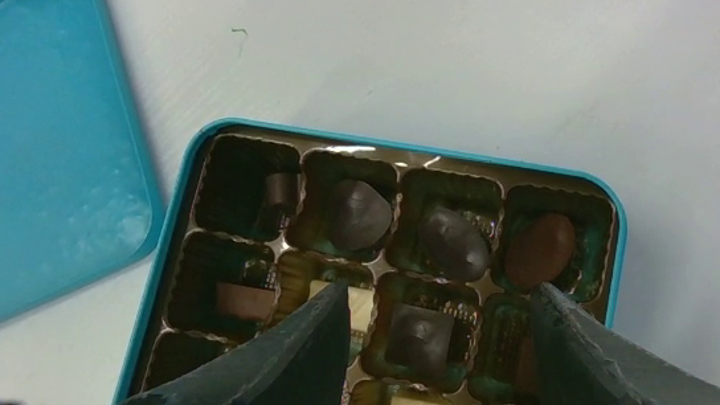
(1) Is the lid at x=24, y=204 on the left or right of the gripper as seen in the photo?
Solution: left
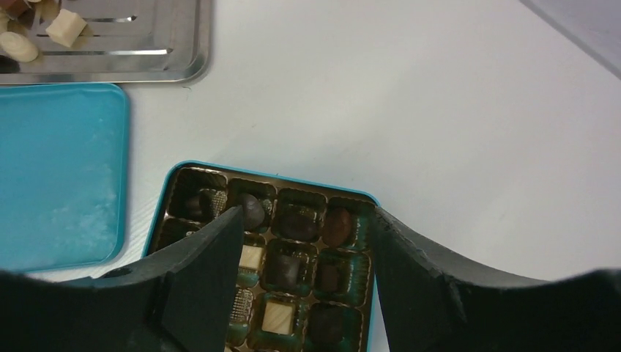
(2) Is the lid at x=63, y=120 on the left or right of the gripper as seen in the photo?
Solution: left
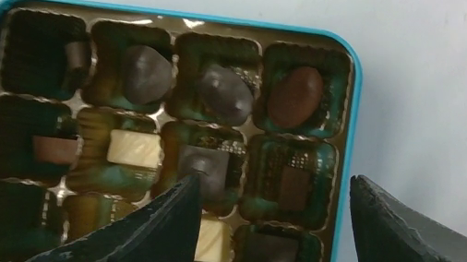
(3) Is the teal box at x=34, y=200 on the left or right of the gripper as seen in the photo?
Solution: left
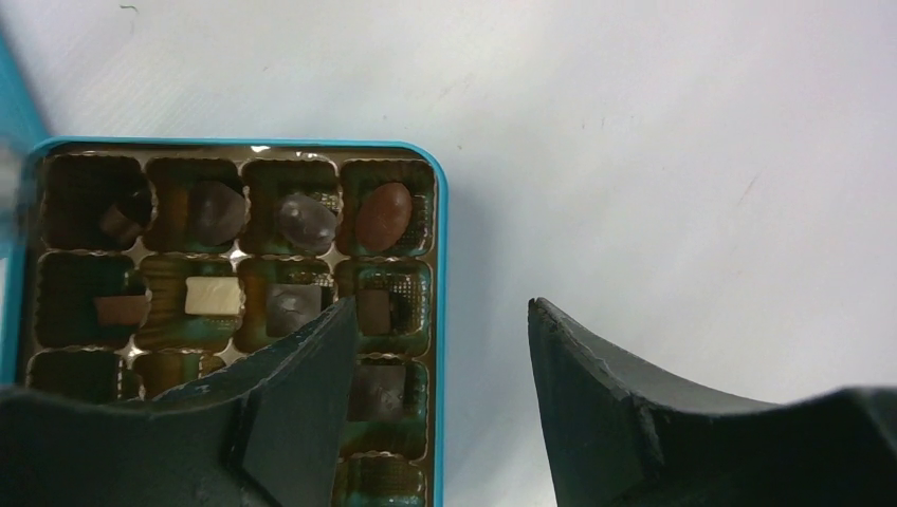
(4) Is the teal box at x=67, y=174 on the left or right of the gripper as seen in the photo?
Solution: left
